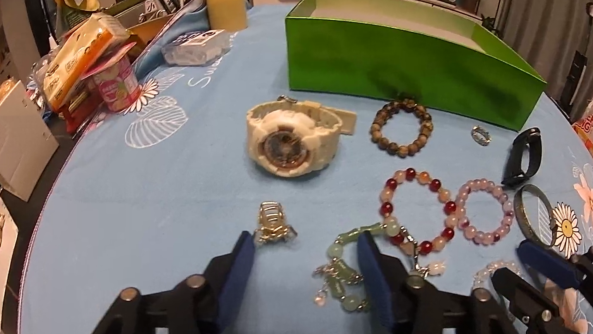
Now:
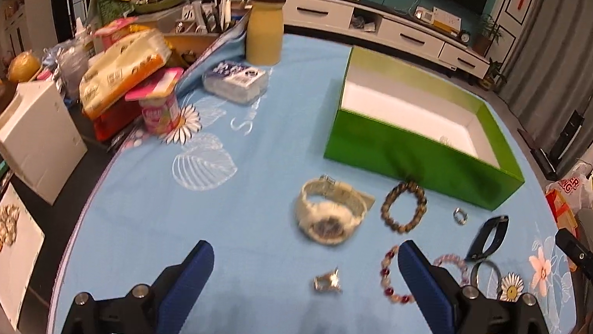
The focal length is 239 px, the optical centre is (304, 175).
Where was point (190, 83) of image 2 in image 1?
[151, 60]
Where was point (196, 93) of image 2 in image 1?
[159, 69]
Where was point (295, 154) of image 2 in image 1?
[255, 93]
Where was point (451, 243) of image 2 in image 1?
[477, 166]
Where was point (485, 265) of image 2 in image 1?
[528, 194]
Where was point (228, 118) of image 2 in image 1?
[186, 79]
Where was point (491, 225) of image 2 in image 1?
[522, 141]
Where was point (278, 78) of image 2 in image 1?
[241, 37]
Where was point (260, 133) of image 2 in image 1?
[217, 82]
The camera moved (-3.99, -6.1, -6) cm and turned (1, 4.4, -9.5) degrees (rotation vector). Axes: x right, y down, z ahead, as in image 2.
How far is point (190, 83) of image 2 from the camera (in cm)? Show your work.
In image 1: (151, 60)
Lens distortion: too large to triangulate
Depth by eye ≈ 30.7 cm
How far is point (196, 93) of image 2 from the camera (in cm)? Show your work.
In image 1: (159, 69)
Lens distortion: too large to triangulate
Depth by eye ≈ 32.1 cm
